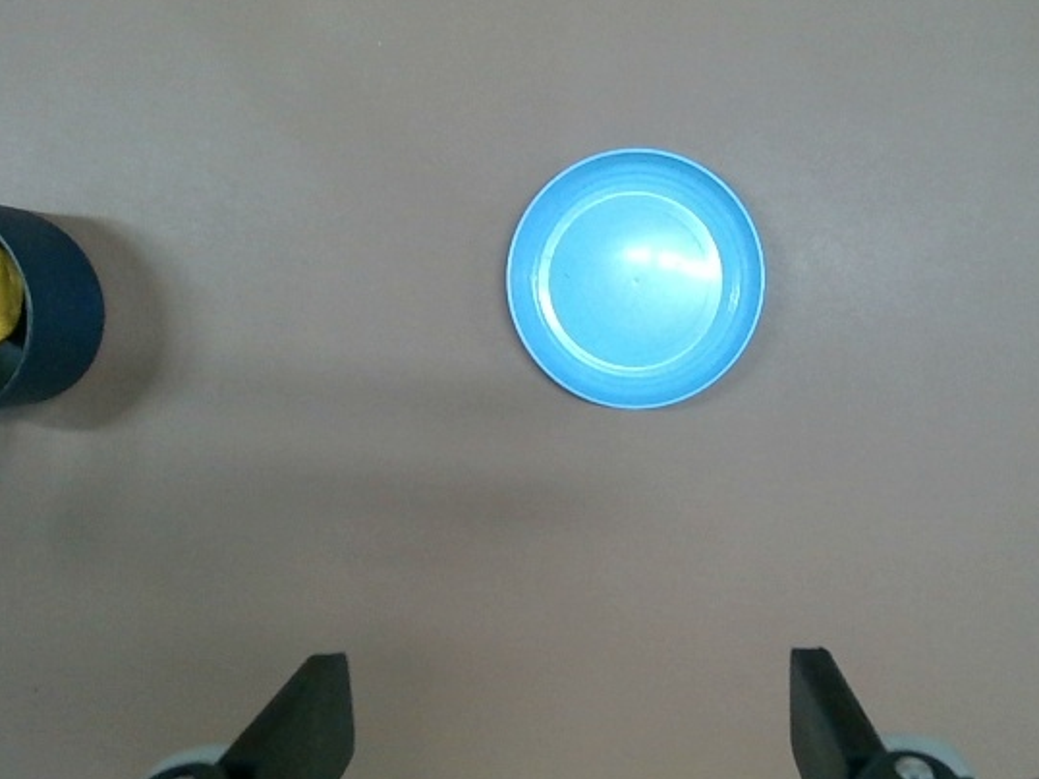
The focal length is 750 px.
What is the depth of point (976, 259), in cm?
59.3
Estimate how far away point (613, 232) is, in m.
0.588
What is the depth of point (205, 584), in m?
0.633
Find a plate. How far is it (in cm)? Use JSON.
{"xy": [636, 283], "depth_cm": 59.2}
